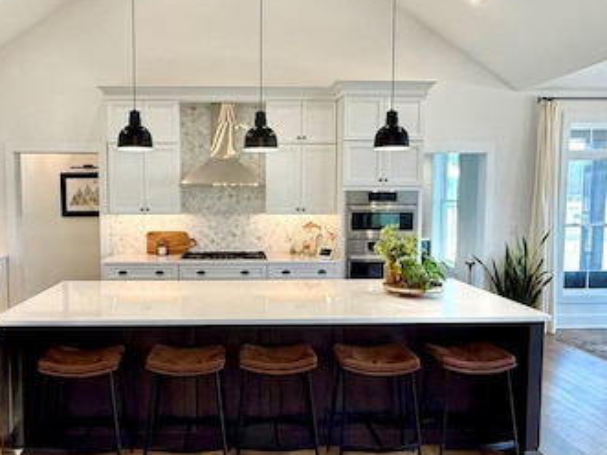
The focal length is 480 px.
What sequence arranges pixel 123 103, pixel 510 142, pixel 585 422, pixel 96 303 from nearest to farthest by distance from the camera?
pixel 96 303
pixel 585 422
pixel 123 103
pixel 510 142

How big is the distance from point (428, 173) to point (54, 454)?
5975 mm

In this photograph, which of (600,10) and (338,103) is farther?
(338,103)

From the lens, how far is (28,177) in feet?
18.4

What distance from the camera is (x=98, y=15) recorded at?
16.2 feet

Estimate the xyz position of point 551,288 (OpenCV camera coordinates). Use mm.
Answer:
(2758, 646, 5840)

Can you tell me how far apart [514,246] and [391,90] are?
2.45 metres

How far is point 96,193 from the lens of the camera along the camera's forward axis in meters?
5.74

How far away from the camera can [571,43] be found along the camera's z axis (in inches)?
172

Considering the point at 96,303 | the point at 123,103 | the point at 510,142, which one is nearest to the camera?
the point at 96,303

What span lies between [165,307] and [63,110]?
3.40 meters

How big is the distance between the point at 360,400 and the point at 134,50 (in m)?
4.22

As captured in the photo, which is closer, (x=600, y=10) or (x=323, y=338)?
(x=323, y=338)

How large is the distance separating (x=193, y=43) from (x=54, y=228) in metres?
2.89

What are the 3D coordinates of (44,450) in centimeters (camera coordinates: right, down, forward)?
(-155, 131, 286)

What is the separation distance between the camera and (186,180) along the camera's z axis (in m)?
4.90

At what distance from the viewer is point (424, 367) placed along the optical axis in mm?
3281

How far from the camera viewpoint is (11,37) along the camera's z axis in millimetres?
4780

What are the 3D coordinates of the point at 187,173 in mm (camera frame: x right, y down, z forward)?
(-1321, -625, 5215)

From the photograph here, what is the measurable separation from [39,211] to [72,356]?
374 cm

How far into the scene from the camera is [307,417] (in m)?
3.23

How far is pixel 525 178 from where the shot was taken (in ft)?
19.2

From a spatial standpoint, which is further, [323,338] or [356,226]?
[356,226]
